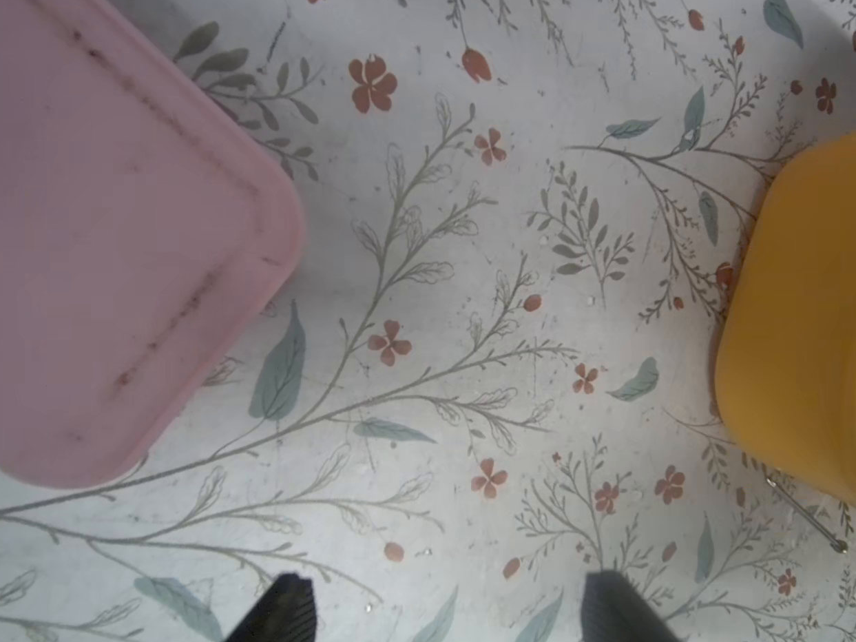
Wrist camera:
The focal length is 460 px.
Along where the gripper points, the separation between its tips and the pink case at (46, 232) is 0.03 m.
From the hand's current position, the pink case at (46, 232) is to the left.
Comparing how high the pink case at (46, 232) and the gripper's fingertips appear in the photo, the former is higher.
